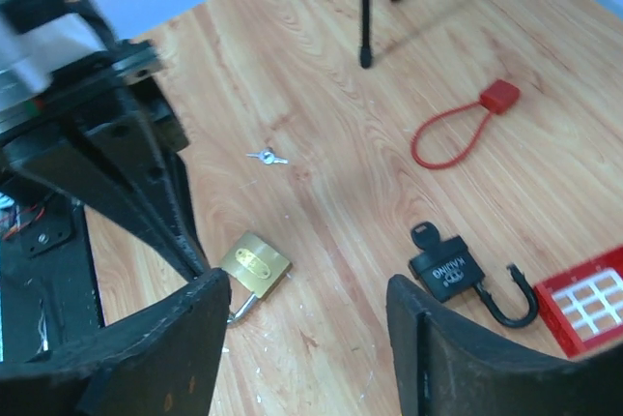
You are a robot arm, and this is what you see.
Q1. If this photo were mirrored by mistake, on which side of the brass padlock located at (254, 263) would the black padlock located at (445, 268) appear, left or right?
A) left
B) right
A1. A) left

Q2. If the image gets a direction arrow showing which way the brass padlock located at (254, 263) must move to reach the gripper, does it point left or right?
A) left
B) right
A2. B) right

Q3. Does the black padlock located at (445, 268) fall inside the right half of the frame?
A) no
B) yes
A3. B) yes

